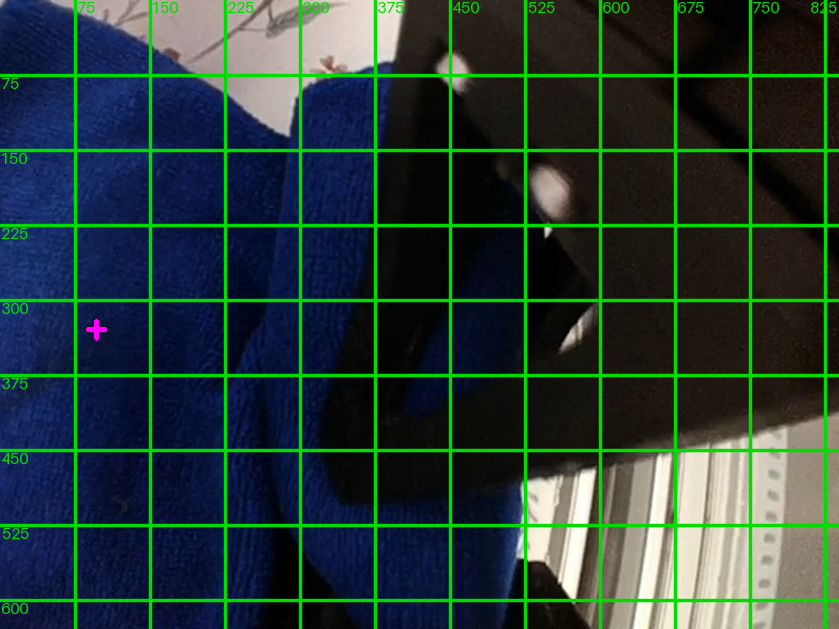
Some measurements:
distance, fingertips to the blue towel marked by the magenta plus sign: 3.1 inches
